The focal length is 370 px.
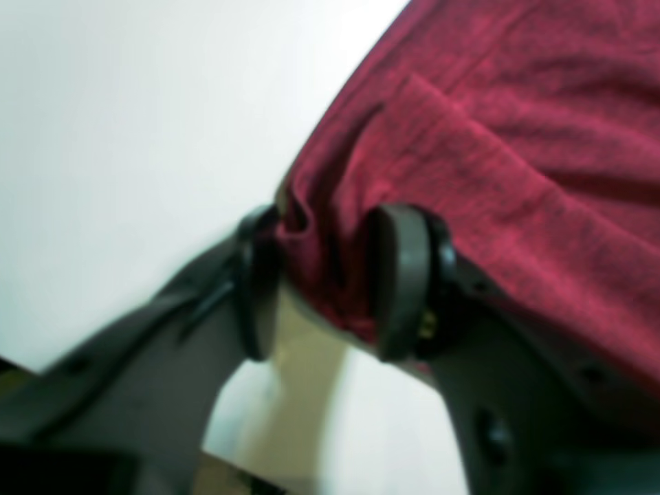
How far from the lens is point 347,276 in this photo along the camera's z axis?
0.112 m

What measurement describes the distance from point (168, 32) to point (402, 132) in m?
0.074

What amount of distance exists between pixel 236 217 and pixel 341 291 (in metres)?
0.040

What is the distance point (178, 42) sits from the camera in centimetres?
10.9

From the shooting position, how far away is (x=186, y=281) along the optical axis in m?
0.082

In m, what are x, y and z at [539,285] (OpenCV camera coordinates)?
(0.073, 0.013, 0.130)

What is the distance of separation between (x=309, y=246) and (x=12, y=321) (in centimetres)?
9.2

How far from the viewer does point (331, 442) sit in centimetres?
13.4

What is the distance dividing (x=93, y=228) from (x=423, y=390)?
0.402ft

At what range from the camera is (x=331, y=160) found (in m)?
0.116

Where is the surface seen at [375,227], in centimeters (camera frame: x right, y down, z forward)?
(1.2, -0.6, 10.2)

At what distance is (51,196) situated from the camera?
0.356 ft

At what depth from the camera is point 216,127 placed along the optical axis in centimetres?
11.3

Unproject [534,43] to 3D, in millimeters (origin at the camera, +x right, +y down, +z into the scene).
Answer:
(67, -67, 122)

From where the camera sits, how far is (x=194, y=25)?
0.108 meters

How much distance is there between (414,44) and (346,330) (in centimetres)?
9.3

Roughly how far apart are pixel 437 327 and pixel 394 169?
5.1 centimetres

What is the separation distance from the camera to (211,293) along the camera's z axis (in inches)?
3.13
